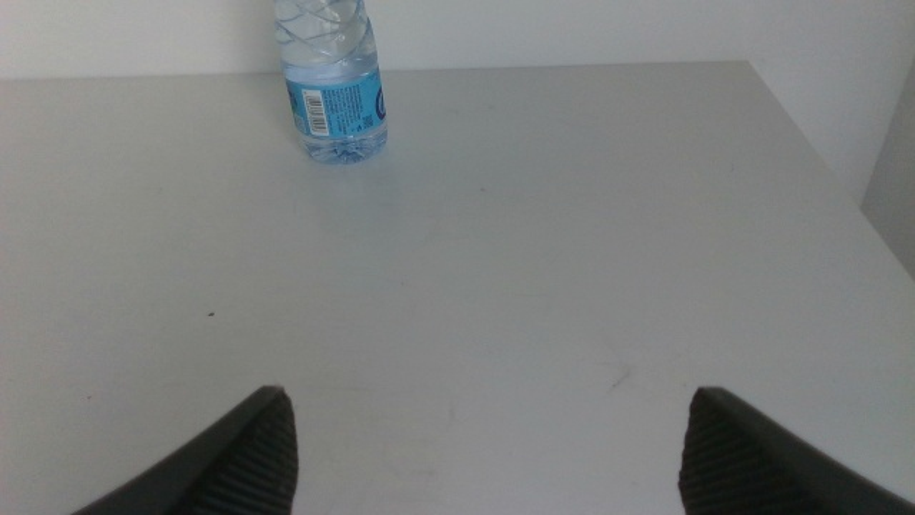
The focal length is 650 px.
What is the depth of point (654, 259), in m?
0.37
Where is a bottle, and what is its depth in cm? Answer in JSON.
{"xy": [325, 37], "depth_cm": 41.6}
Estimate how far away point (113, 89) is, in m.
0.60
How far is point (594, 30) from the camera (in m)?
0.57
